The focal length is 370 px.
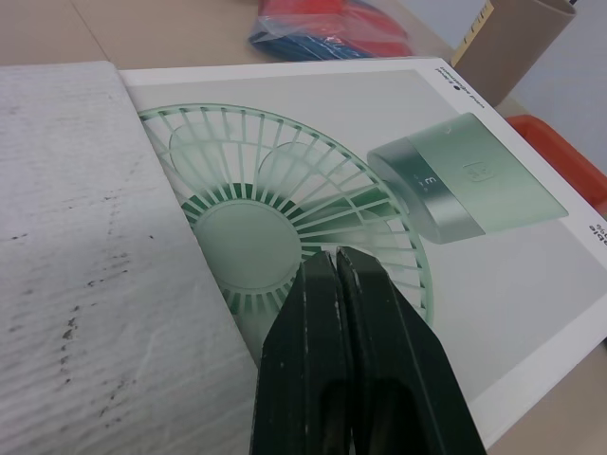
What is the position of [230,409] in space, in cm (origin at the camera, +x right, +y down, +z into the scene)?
(-1.5, 3.7, 7.5)

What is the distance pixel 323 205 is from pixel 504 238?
0.227 feet

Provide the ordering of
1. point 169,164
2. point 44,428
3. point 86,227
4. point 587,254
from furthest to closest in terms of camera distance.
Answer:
point 587,254 → point 169,164 → point 86,227 → point 44,428

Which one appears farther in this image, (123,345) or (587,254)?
(587,254)

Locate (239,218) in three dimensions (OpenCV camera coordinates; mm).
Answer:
(-19, -3, 111)

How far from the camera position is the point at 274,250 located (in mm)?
109

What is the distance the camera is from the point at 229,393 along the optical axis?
77mm

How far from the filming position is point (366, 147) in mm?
149

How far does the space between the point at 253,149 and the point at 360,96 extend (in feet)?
0.235

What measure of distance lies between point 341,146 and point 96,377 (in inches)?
4.13

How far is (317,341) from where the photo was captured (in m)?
0.062

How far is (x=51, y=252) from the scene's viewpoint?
84 millimetres

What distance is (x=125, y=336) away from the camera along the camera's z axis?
3.07 inches

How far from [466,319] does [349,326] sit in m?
0.060

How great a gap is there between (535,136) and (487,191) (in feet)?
0.907

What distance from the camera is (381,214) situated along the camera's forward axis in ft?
0.409

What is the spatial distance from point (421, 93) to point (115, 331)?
6.97 inches

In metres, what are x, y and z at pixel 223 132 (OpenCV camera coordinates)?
(-0.027, -0.033, 0.127)

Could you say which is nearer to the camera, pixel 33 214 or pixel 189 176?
pixel 33 214

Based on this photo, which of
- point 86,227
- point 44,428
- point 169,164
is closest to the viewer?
point 44,428

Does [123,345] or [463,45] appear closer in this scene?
[123,345]

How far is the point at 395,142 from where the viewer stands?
156 millimetres

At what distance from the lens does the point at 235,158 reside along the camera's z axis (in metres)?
0.123
